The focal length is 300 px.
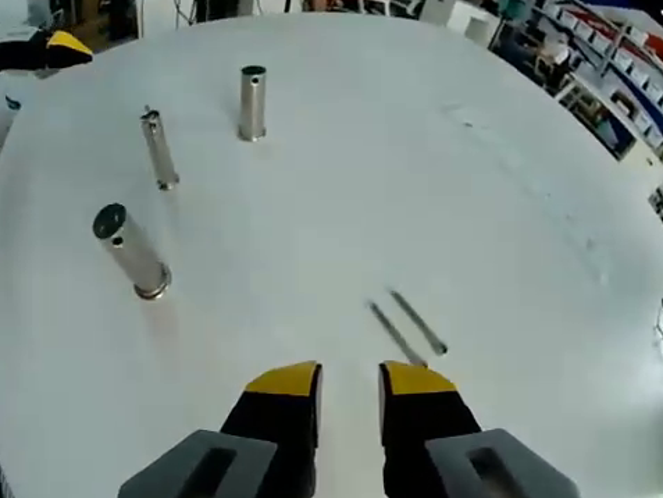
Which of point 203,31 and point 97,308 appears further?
point 203,31

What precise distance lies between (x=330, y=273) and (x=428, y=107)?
272 mm

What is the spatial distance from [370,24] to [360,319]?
0.659m

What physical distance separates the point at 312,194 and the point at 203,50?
1.061ft

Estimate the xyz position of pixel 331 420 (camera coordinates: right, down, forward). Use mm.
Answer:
(0, 91, 138)

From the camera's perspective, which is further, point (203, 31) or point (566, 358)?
point (203, 31)

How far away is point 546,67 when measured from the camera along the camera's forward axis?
8.053 ft

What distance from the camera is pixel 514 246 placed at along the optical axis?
0.750ft

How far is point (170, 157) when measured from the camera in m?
0.179

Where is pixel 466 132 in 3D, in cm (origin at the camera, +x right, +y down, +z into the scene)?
(16.6, -14.1, 31.6)

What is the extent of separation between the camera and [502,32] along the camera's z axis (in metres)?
2.652

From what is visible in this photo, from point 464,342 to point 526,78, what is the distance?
0.851 m

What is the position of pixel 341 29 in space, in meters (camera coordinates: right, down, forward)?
(0.018, -0.424, 0.459)

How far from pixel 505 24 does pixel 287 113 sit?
4.307 meters

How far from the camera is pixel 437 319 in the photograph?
7.08 inches

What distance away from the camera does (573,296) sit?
0.212 m

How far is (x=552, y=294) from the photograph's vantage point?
20.9 cm

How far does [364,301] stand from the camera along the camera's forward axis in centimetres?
17.9

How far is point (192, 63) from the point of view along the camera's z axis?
0.306m

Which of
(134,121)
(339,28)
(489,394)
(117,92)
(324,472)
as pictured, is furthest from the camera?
(339,28)

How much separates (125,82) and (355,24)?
18.96 inches

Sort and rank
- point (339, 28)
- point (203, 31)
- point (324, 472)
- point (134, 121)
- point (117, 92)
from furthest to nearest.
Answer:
point (339, 28) > point (203, 31) > point (117, 92) > point (134, 121) > point (324, 472)

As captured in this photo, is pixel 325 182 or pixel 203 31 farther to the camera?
pixel 203 31
